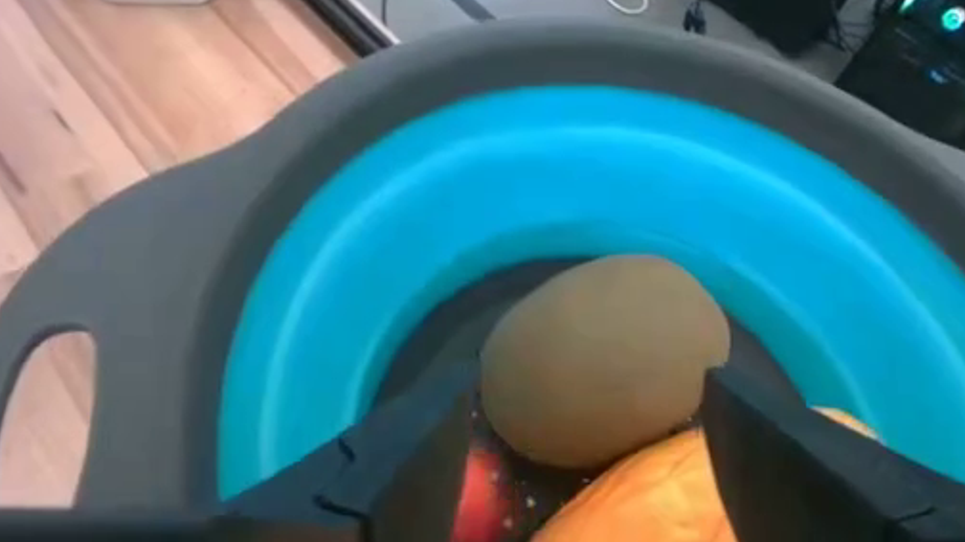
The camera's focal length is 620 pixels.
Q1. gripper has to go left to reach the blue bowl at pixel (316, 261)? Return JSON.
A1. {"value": true}

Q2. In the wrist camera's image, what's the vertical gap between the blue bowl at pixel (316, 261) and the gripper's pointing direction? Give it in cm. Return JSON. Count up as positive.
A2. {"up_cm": 1.2}

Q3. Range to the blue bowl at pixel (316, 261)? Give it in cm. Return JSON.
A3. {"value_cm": 13.7}

